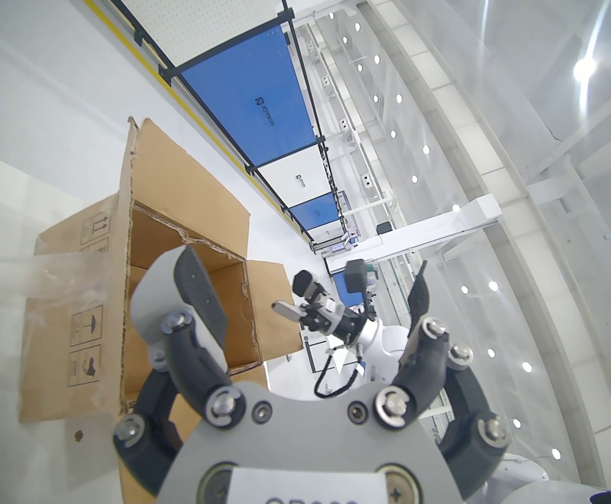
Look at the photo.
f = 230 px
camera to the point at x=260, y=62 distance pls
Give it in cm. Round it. 196 cm
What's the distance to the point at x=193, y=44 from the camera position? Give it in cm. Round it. 170 cm
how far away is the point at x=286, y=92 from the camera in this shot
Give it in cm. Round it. 226 cm
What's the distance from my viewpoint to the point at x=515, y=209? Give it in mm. 4646 mm
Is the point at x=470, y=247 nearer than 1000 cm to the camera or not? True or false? true
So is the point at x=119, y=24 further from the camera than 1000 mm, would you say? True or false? true
